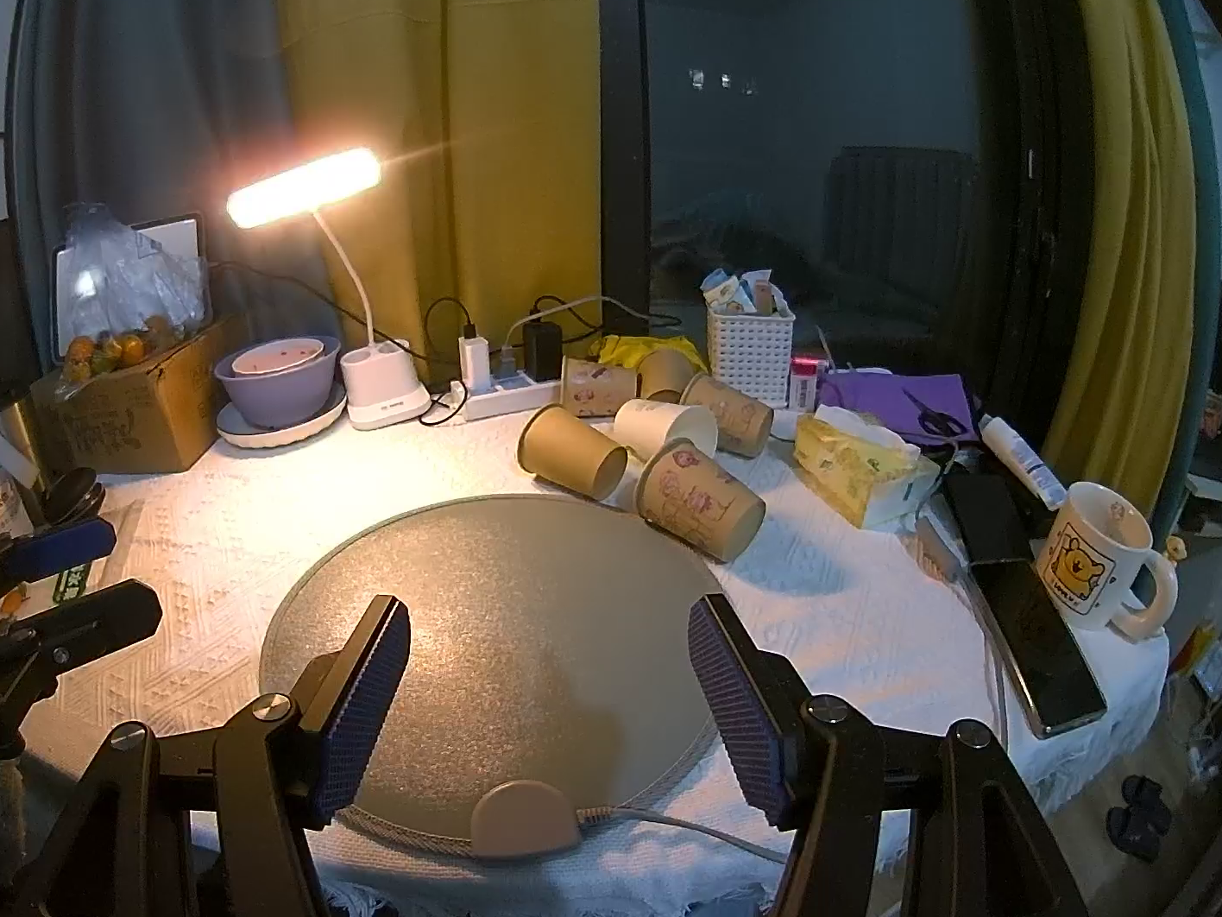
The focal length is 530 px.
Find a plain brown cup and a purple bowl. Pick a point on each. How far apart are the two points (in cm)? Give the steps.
Plain brown cup: pixel (571, 450), depth: about 44.6 cm
Purple bowl: pixel (280, 384), depth: about 54.2 cm
Gap across the image: about 33.2 cm
Depth gap = 54.2 - 44.6 = 9.6 cm
Total distance = sqrt(gap across the image^2 + depth gap^2) = sqrt(33.2^2 + 9.6^2) = 34.6 cm
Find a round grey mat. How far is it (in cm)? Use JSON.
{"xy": [520, 632], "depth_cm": 32.6}
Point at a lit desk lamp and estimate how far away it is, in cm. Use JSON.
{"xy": [305, 173], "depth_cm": 39.8}
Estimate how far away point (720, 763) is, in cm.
23.5
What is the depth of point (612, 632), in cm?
32.2
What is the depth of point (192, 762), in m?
0.060
